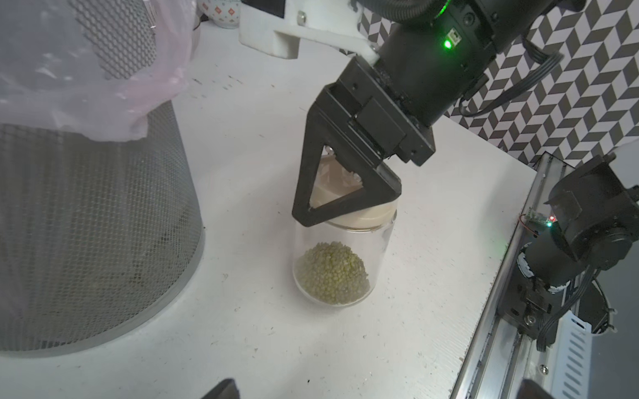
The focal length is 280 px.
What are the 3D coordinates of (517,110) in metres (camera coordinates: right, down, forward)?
(0.423, -0.179, 0.560)

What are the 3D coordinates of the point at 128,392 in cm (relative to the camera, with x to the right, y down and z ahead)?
(-15.1, 14.5, 23.2)

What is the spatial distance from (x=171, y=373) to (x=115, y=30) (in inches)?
9.14

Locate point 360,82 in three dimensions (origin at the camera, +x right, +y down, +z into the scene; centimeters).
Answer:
(2.3, -5.6, 14.9)

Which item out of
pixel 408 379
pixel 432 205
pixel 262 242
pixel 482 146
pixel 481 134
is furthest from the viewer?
pixel 481 134

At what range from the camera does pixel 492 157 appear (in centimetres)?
51.9

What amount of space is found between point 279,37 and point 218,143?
277 millimetres

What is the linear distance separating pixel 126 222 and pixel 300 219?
11.7 cm

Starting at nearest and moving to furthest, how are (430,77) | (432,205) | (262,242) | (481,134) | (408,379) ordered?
(430,77)
(408,379)
(262,242)
(432,205)
(481,134)

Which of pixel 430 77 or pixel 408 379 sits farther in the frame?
pixel 408 379

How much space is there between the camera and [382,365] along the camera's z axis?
0.845ft

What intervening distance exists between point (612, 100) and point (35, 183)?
736 mm

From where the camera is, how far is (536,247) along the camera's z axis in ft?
1.007

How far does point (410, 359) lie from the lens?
0.264 metres

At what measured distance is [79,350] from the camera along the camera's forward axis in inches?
9.81

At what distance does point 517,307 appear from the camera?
0.966 ft

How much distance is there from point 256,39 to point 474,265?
1.122ft

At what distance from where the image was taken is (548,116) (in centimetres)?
52.4

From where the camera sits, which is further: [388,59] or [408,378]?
[408,378]

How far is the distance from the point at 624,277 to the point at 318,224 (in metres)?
0.486

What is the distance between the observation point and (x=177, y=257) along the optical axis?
27.6 cm

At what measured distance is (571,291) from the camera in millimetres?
305

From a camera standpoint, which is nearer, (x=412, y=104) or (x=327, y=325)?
(x=412, y=104)
